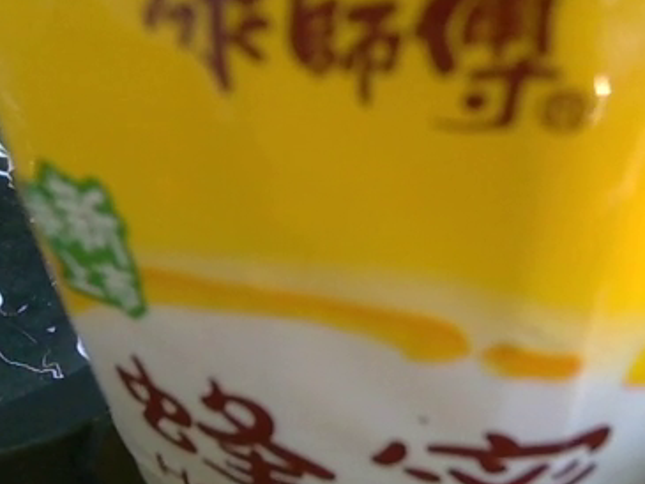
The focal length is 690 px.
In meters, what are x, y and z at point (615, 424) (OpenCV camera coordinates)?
(0.026, 0.016, 0.059)

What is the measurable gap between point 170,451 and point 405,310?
3.4 cm

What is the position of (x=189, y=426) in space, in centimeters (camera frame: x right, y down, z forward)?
(-1.2, 1.7, 6.7)

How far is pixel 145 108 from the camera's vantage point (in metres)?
0.050

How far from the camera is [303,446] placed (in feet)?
0.201

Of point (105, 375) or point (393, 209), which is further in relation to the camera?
point (105, 375)

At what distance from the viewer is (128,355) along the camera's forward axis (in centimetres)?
6.6

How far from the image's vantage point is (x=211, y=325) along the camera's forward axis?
5.8 centimetres

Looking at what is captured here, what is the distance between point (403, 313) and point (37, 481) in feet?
0.124

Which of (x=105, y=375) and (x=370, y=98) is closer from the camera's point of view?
(x=370, y=98)

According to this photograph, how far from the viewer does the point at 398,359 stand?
5.4cm

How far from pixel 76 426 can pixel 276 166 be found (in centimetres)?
4.6

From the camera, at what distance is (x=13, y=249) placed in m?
0.291

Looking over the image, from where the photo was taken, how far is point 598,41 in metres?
0.041

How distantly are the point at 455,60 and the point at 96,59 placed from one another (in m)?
0.025

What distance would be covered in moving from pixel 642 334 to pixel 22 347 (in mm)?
284

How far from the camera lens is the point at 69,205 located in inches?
2.26

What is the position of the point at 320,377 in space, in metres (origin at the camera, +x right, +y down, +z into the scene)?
(0.000, 0.011, 0.056)

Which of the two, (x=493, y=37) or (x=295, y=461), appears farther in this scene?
(x=295, y=461)

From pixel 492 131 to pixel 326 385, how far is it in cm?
2.5

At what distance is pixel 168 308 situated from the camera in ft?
0.193
